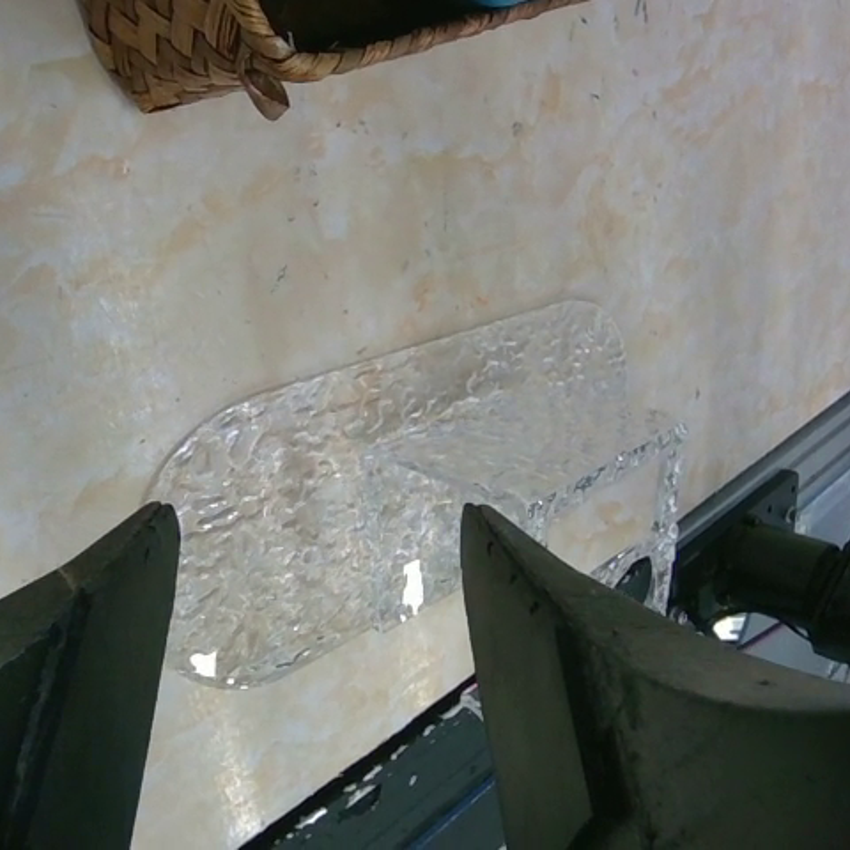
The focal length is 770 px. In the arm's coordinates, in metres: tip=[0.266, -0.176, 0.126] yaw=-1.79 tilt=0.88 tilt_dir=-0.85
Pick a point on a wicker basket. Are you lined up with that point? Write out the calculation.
Wicker basket: at (186, 52)
Where the gripper would land if it went straight down: (101, 425)
Error right in the image ≈ 0.007 m
Error up in the image ≈ 0.101 m
Image right, in the arm's axes = (cos(yaw), sin(yaw)) = (cos(-1.79), sin(-1.79)) = (-0.217, -0.976)
Image up, in the arm's axes = (-sin(yaw), cos(yaw)) = (0.976, -0.217)
Move = error right × image right + error up × image up = 0.007 × (-0.217, -0.976) + 0.101 × (0.976, -0.217) = (0.097, -0.029) m
New position = tip + move = (0.266, -0.176) + (0.097, -0.029) = (0.363, -0.205) m
Length of the move = √(0.097² + (-0.029)²) = 0.101 m
Lined up (within 0.02 m)? 0.101 ≥ 0.02, so no
